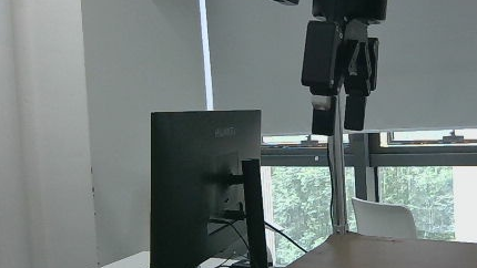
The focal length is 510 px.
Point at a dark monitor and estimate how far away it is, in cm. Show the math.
Pixel: (206, 206)
Edges: (207, 111), (207, 258)
Size in pixels = 258 − 111 = 147 px
Physical size ≈ 31.1 cm
Distance from the camera = focal length × physical size / size in pixels = 510 × 31.1 / 147 = 107.9 cm
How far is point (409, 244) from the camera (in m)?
1.228
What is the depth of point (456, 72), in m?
2.359
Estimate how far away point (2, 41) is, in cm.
216.0
